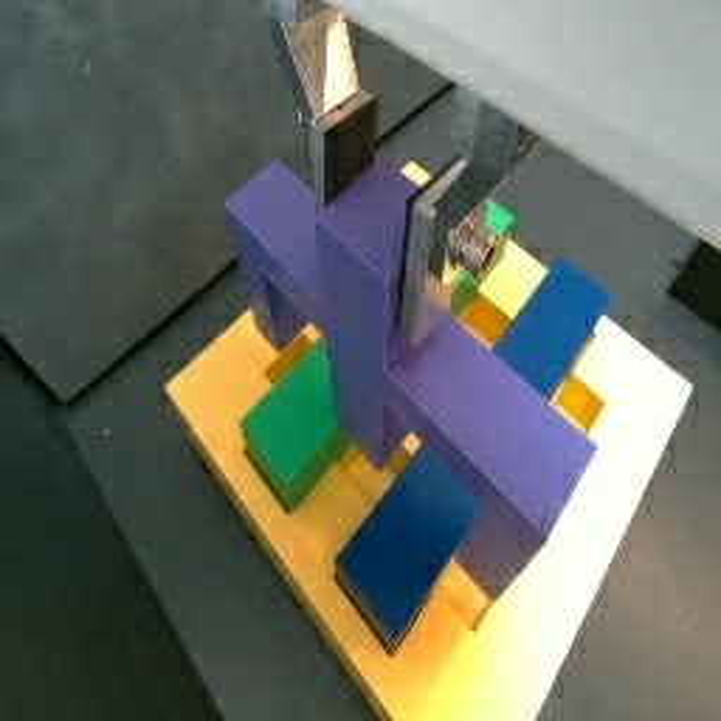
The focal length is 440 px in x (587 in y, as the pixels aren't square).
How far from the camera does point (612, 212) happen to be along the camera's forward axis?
0.414m

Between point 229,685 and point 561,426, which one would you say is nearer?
point 561,426

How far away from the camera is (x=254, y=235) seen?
0.190 m

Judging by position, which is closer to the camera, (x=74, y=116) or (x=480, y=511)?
(x=480, y=511)

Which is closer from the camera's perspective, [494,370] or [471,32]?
[471,32]

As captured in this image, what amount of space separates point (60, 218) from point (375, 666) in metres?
0.298

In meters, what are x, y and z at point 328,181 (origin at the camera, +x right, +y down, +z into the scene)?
(-0.008, -0.043, 0.140)

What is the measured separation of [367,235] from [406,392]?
4.3 cm

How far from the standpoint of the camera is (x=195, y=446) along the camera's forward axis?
0.297 m

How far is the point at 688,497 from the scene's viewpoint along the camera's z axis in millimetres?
294

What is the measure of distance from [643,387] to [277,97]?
1.073 feet

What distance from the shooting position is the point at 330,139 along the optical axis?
0.435 ft

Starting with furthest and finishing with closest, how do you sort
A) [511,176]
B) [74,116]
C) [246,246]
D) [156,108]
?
[511,176]
[156,108]
[74,116]
[246,246]

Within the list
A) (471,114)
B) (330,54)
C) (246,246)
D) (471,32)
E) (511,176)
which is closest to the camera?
(471,32)

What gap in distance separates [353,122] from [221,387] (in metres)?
0.166

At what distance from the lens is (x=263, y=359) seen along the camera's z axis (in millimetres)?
275

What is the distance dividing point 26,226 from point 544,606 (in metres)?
0.361

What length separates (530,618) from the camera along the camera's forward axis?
0.694ft

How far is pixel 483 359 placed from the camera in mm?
158

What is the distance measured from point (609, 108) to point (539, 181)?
0.417 meters

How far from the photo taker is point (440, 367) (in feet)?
0.516

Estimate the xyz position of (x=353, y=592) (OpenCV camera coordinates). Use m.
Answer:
(0.001, 0.078, 0.199)

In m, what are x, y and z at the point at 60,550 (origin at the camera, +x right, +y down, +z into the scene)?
(-0.145, 0.070, 0.218)
